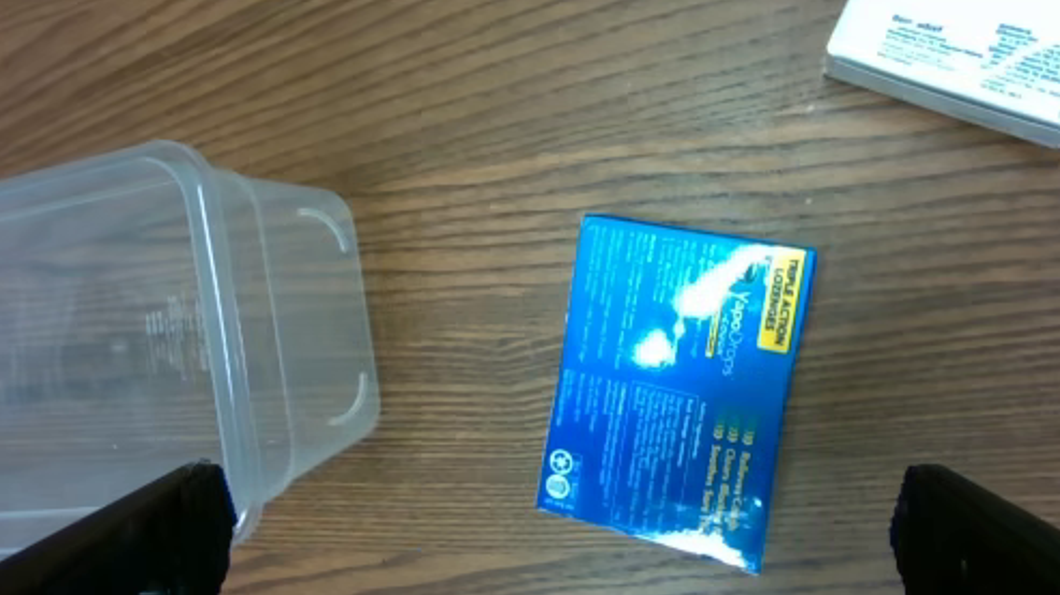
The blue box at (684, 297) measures 0.08 m across.
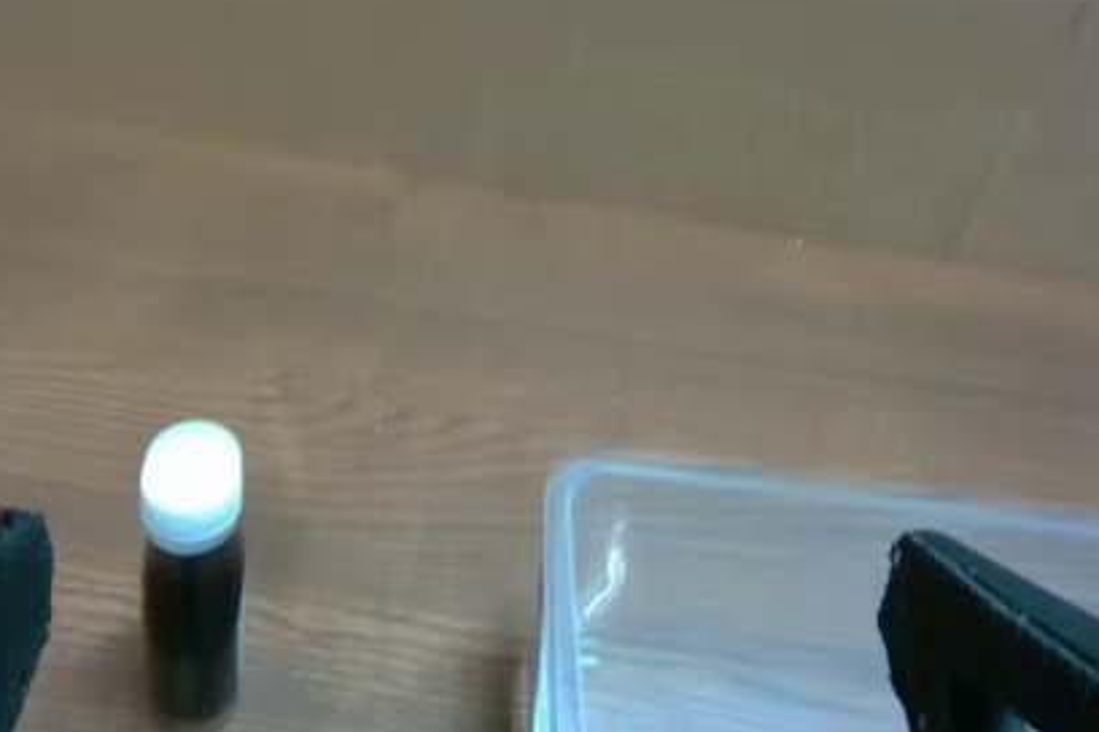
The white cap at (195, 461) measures 0.03 m across.
